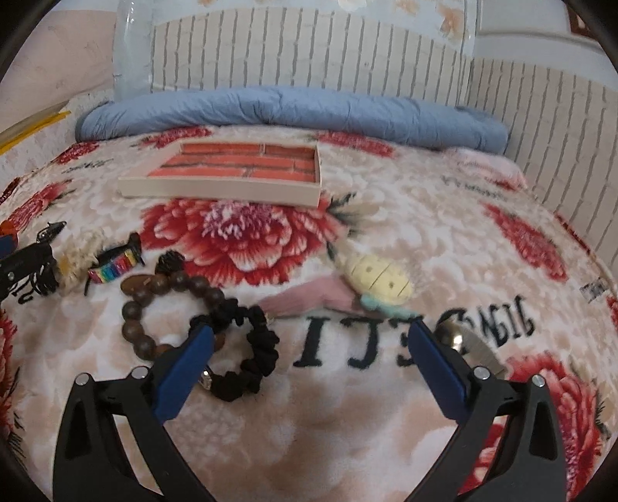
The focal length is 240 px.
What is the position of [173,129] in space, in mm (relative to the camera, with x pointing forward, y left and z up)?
(677, 496, 448)

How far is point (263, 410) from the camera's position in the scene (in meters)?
0.120

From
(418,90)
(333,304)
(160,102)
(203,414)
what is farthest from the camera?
(418,90)

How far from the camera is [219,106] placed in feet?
2.230

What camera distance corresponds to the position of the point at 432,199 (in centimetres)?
39.9

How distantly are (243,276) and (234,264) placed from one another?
0.063 ft

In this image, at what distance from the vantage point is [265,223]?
282mm

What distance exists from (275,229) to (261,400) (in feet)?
0.633

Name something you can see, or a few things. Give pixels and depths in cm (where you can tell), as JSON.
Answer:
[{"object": "black scrunchie", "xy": [247, 348], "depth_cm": 15.5}, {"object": "wooden bead bracelet", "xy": [166, 301]}, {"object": "yellow clip", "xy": [379, 280], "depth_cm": 17.5}, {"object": "small metal ring", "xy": [460, 340]}]

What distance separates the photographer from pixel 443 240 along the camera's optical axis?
0.291 meters

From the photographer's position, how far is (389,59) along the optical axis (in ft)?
2.898

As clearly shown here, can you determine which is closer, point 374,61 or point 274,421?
point 274,421

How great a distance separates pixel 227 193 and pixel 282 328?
21.1cm

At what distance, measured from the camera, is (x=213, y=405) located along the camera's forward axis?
4.57 inches

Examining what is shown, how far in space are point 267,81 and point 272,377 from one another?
127.3 cm

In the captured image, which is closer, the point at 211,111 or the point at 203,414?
the point at 203,414

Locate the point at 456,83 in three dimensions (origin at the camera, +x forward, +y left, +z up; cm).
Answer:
(92.1, -85.9, 99.2)

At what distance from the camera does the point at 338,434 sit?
0.112 meters
